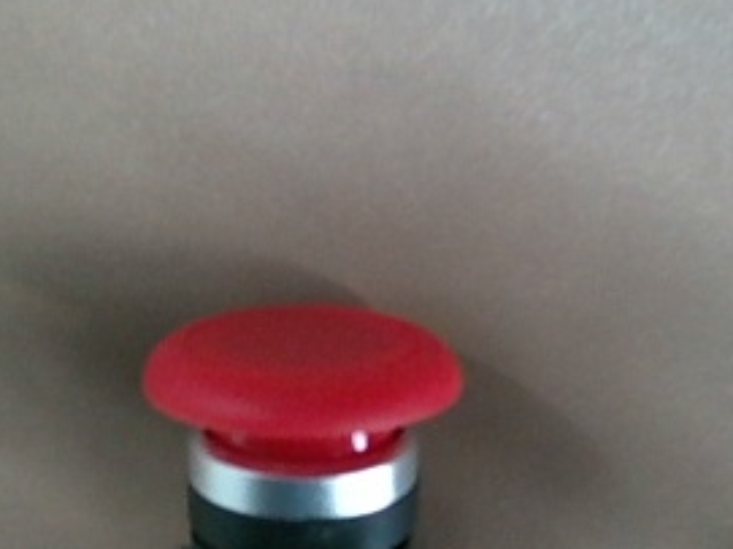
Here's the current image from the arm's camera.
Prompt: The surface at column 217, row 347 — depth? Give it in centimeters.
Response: 12.8

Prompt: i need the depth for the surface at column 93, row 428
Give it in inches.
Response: 6.0

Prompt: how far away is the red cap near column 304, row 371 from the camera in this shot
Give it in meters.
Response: 0.123

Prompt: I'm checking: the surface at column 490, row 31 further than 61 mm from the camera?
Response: yes

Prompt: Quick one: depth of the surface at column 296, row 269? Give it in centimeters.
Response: 14.5

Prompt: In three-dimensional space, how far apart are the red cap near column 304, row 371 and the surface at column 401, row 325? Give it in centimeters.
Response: 1.8

